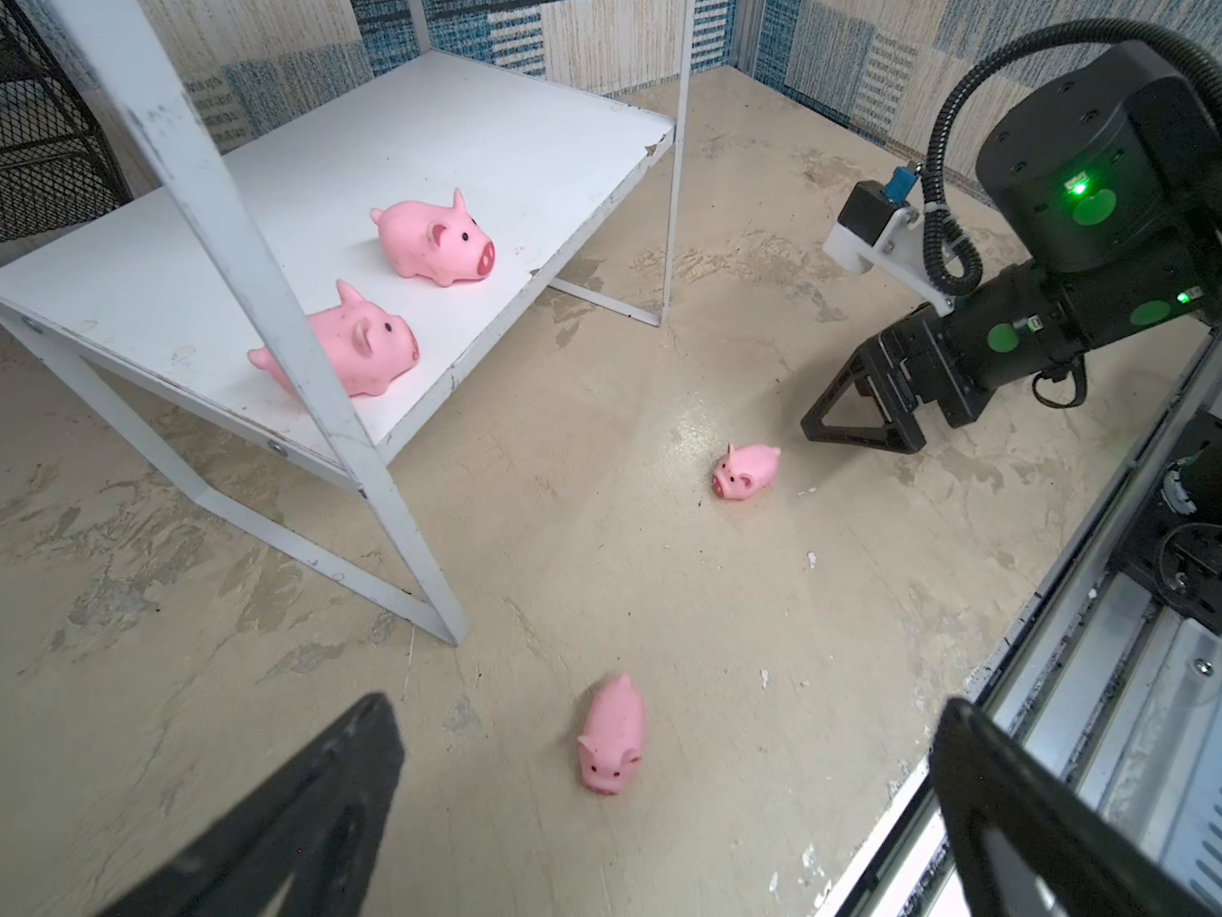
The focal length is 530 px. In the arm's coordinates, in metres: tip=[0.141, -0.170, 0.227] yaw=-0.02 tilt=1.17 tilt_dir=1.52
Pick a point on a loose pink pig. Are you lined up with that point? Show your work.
Loose pink pig: at (612, 736)
Where the gripper would land, going straight down: (635, 847)
Error right in the picture ≈ -0.014 m
Error up in the picture ≈ 0.040 m
Picture right, in the arm's axes = (cos(yaw), sin(yaw)) = (cos(-0.02), sin(-0.02)) = (1.000, -0.020)
Picture up, in the arm's axes = (-sin(yaw), cos(yaw)) = (0.020, 1.000)
Move = error right × picture right + error up × picture up = -0.014 × (1.000, -0.020) + 0.040 × (0.020, 1.000) = (-0.013, 0.040) m
Target = tip + move = (0.141, -0.170) + (-0.013, 0.040) = (0.128, -0.130) m
Length of the move = √((-0.013)² + 0.040²) = 0.042 m
Lined up (within 0.02 m)? 0.042 ≥ 0.02, so no
